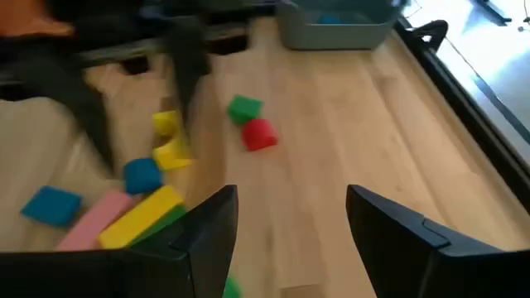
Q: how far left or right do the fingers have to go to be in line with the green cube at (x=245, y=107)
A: 4 cm to the left
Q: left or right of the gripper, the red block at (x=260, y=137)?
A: Left
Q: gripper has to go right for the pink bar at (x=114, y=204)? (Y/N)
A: N
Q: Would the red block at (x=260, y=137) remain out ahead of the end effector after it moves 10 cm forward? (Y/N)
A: Y
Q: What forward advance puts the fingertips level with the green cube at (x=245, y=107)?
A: 23 cm
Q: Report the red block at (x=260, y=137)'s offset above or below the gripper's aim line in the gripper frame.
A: 4 cm down
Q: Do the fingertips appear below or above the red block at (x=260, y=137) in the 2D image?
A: Below
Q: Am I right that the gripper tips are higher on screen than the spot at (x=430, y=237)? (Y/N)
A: Y
